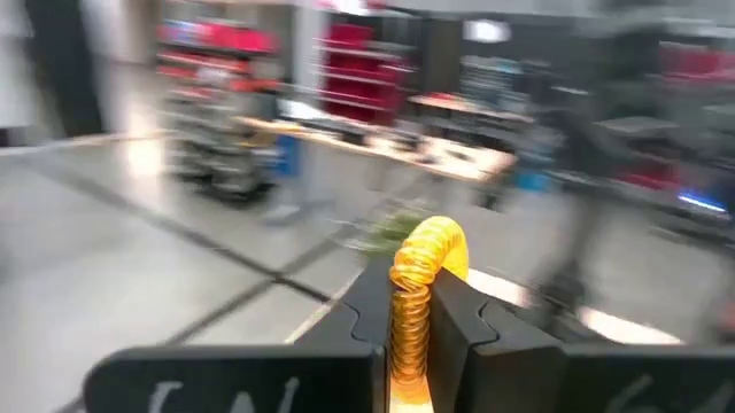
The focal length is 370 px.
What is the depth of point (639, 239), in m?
3.293
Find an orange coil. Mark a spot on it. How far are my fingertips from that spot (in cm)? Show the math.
Where the fingertips would meet: pixel (405, 274), depth ≈ 11.0 cm
Orange coil: pixel (432, 250), depth ≈ 9.1 cm
Ahead = object depth - fingertip depth = 9.1 - 11.0 = -1.9 cm
Right of the fingertips ≈ 0.5 cm
Down from the fingertips ≈ -0.9 cm
Distance = sqrt(ahead^2 + right^2 + down^2) = sqrt((-1.9)^2 + 0.5^2 + (-0.9)^2) = 2.2 cm
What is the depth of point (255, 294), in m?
2.140
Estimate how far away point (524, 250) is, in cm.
294.1
